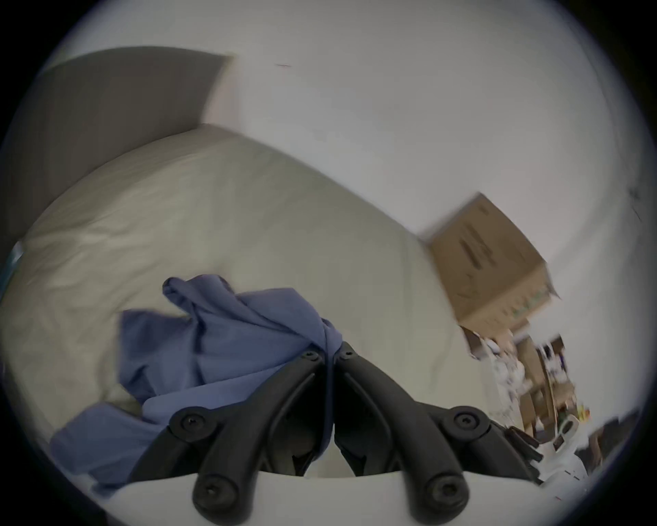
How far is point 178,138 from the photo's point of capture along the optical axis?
502 mm

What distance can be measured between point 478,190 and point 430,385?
1069 millimetres

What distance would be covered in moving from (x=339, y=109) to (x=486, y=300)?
105.6cm

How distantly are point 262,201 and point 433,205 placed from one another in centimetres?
92.9

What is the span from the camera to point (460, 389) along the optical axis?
0.464 metres

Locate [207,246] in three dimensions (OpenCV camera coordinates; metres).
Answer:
(-0.240, -0.034, 0.336)

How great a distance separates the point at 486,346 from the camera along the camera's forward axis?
794 mm

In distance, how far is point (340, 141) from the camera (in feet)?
2.593

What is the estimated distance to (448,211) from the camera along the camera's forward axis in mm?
994

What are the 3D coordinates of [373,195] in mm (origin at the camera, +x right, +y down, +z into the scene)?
(234, -365, 973)

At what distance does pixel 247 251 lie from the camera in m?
0.384

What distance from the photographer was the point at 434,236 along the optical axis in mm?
1124

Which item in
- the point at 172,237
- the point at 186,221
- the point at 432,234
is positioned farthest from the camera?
the point at 432,234

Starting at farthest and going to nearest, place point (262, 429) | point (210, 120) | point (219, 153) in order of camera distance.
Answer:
point (210, 120)
point (219, 153)
point (262, 429)

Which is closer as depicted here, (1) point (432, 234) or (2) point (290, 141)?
(2) point (290, 141)

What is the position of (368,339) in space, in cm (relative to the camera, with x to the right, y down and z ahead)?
(8.8, 16.9, 41.1)

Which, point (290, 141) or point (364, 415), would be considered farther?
point (290, 141)

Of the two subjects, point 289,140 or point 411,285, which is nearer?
point 411,285

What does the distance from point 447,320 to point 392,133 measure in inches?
33.89

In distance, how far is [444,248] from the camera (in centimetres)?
101.1

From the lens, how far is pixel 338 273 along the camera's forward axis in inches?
19.50

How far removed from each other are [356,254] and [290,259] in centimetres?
23.6

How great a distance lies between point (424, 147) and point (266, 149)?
2.483ft
